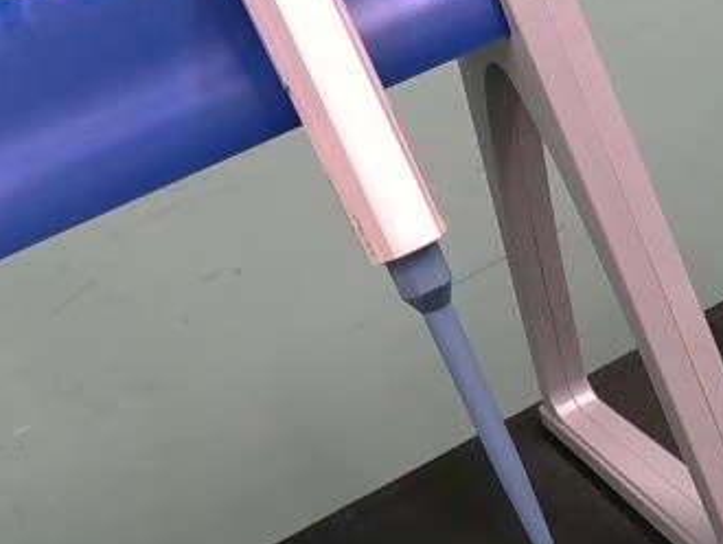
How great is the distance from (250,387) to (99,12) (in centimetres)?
43.6

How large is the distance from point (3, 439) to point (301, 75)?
1.592 feet

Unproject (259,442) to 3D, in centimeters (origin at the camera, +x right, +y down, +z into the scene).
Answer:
(-7.6, 12.8, 65.3)

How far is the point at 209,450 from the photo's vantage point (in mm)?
644

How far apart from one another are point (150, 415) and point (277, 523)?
5.28 inches

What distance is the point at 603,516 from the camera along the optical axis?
30.6 centimetres

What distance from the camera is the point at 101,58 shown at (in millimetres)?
234

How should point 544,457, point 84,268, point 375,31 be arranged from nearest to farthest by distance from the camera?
point 375,31, point 544,457, point 84,268

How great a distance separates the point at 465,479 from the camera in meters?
0.362

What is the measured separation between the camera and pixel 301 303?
63.7 centimetres

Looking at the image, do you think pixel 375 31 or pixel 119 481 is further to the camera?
pixel 119 481

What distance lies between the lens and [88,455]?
0.622 meters

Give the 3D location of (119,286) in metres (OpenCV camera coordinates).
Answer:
(-0.165, 0.010, 0.599)

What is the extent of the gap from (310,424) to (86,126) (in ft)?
1.490

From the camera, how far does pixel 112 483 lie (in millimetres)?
631

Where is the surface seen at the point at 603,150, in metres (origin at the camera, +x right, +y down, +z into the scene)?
(0.065, -0.033, 0.234)

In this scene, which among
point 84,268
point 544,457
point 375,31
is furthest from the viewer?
point 84,268

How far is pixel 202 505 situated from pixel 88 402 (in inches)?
4.65

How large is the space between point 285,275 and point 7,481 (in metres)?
0.244

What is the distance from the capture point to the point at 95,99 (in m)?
0.234

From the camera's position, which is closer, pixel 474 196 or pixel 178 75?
pixel 178 75

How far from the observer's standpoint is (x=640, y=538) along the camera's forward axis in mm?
290

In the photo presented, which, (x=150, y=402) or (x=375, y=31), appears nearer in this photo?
(x=375, y=31)
